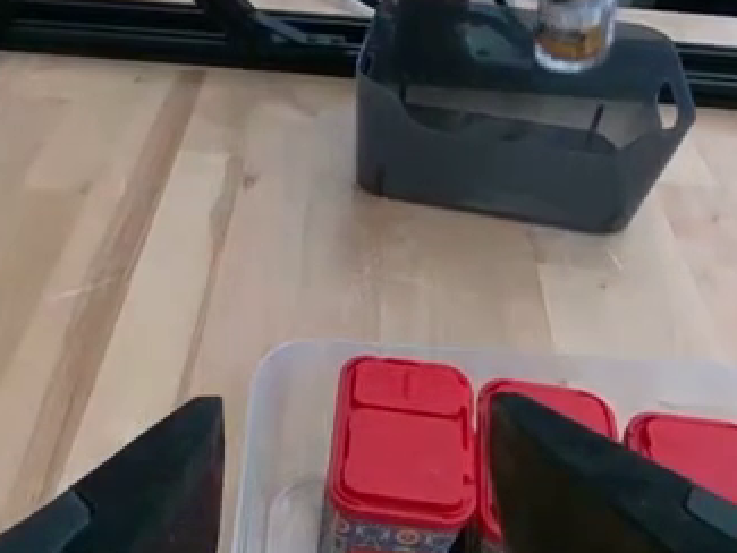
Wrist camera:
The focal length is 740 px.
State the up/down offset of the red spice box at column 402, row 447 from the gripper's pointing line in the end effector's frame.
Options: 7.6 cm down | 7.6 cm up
7.6 cm down
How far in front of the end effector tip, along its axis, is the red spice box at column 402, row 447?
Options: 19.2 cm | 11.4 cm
11.4 cm
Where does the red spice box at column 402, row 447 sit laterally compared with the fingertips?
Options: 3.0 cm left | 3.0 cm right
3.0 cm right
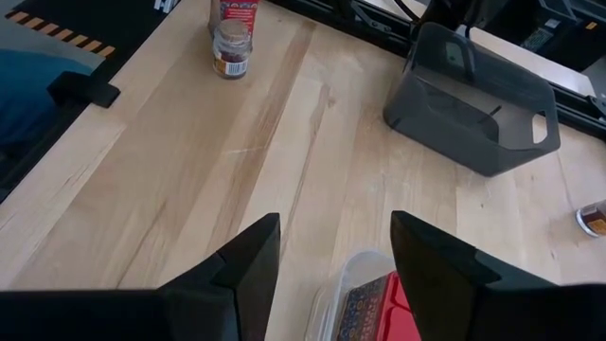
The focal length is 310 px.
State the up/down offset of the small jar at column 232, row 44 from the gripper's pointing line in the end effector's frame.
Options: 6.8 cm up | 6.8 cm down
6.8 cm up
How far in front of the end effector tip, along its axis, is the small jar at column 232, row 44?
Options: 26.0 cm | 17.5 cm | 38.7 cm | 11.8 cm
26.0 cm
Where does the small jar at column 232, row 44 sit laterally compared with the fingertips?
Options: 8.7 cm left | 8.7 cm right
8.7 cm left
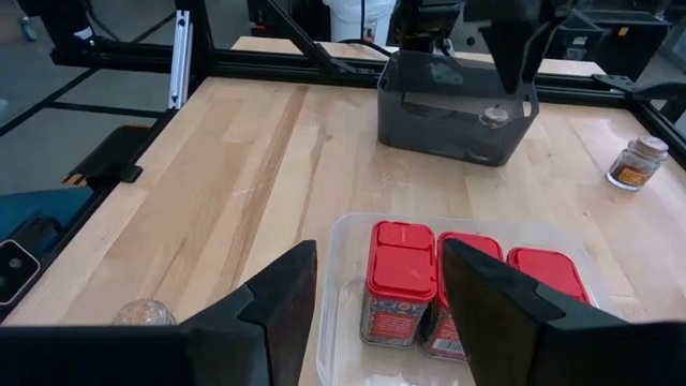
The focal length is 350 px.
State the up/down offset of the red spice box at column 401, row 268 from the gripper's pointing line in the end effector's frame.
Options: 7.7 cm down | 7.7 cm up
7.7 cm down
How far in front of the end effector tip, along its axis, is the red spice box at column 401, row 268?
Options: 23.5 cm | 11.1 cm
11.1 cm
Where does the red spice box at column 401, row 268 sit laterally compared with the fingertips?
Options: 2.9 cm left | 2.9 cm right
2.9 cm right
